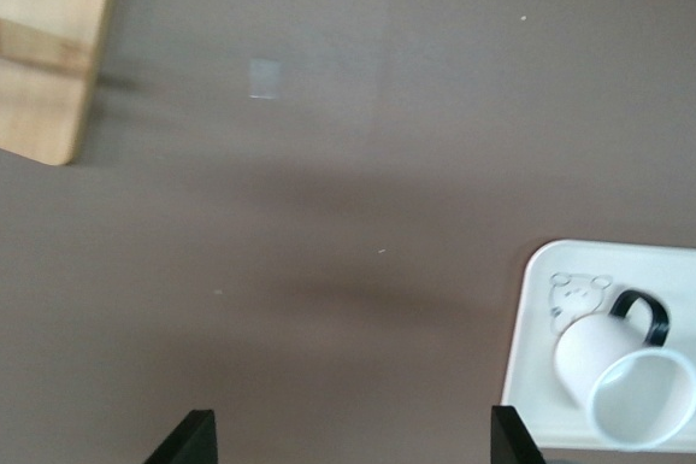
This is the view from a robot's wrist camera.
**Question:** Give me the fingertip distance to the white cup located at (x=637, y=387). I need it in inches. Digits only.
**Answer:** 14.9

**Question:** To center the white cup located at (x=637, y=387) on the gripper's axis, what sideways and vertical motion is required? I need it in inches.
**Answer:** 9.8 right, then 3.9 down

